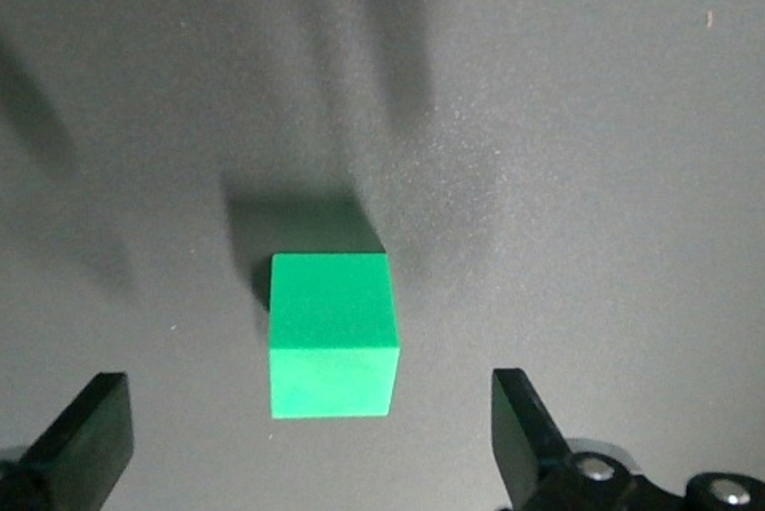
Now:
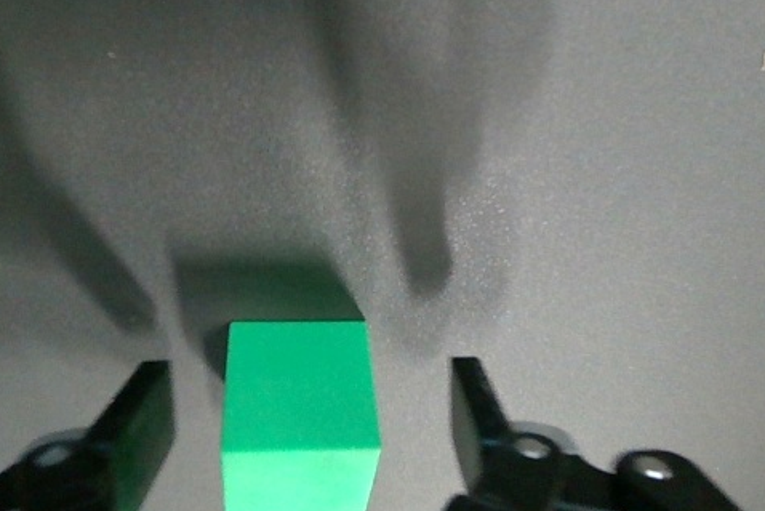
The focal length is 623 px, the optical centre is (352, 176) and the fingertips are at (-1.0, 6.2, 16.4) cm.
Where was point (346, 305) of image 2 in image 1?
[370, 238]
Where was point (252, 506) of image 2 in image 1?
[293, 402]
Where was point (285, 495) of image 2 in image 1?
[321, 391]
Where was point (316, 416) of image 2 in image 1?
[345, 324]
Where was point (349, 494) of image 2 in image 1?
[375, 390]
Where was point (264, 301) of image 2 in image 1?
[302, 235]
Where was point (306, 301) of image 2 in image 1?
[336, 234]
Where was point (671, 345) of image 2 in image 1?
[654, 279]
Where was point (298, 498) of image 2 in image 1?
[331, 395]
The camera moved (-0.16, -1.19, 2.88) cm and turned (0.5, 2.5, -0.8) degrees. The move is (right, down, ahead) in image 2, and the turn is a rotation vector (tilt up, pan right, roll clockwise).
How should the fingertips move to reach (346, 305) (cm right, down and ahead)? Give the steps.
Same point in image 1: (370, 238)
Lens distortion: small
Without the rotation = (370, 238) rotated by (-0.5, -2.5, 0.8) degrees = (342, 244)
Disparity in y = 244 − 305 = -61 px
Pixels from centre = 244 − 176 = 68 px
Depth = (focal length × move down − pixels from centre × move ahead) / disparity = (623 × (-1.19) − 68 × 2.88) / (-61) = (-741.37 − 195.84) / (-61) = -937.21 / (-61) = 15.4 cm
Right of the camera = (x − centre x) × depth / focal length = (346 − 352) × 15.4 / 623 = -0.1 cm
Down from the camera = (y − centre y) × depth / focal length = (305 − 176) × 15.4 / 623 = 3.2 cm
Offset = (right, down, depth) − fingertips = (-0.1, 3.2, 15.4) − (-1.0, 6.2, 16.4) = (0.9, -3.0, -1.0) cm
Between the fingers? no
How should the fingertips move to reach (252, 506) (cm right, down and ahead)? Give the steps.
Same point in image 1: (293, 402)
Lens distortion: small
Without the rotation = (293, 402) rotated by (-0.5, -2.5, 0.8) degrees = (262, 408)
Disparity in y = 408 − 506 = -98 px
Pixels from centre = 408 − 176 = 232 px
Depth = (focal length × move down − pixels from centre × move ahead) / disparity = (623 × (-1.19) − 232 × 2.88) / (-98) = (-741.37 − 668.16) / (-98) = -1409.53 / (-98) = 14.4 cm
Right of the camera = (x − centre x) × depth / focal length = (252 − 352) × 14.4 / 623 = -2.3 cm
Down from the camera = (y − centre y) × depth / focal length = (506 − 176) × 14.4 / 623 = 7.6 cm
Offset = (right, down, depth) − fingertips = (-2.3, 7.6, 14.4) − (-1.0, 6.2, 16.4) = (-1.3, 1.4, -2.0) cm
Between the fingers? maybe
